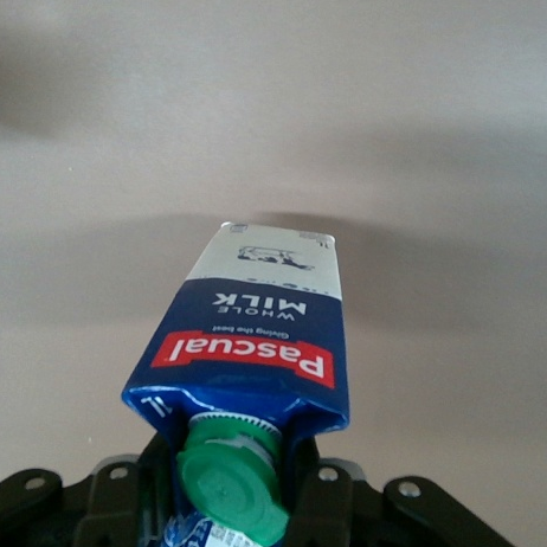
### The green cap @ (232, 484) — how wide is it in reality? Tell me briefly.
From the image, the width of the green cap @ (232, 484) is estimated at 2.8 cm.

